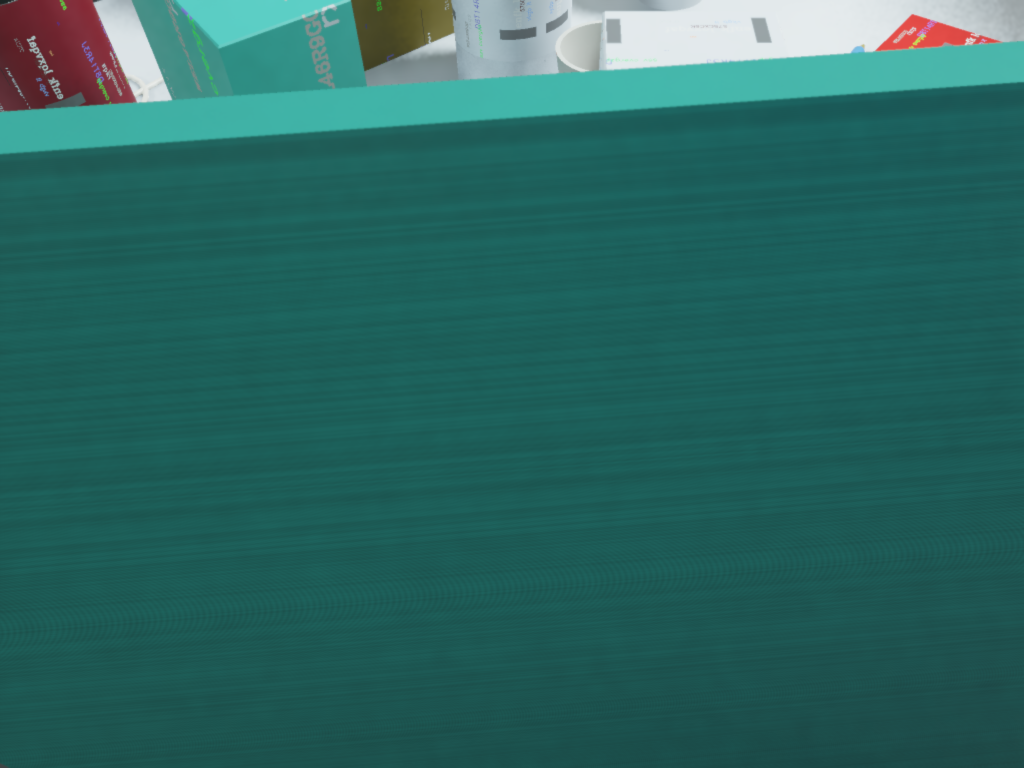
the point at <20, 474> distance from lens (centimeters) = 33.6
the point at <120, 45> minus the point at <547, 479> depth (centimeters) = 33.0
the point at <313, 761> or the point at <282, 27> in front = point at <282, 27>
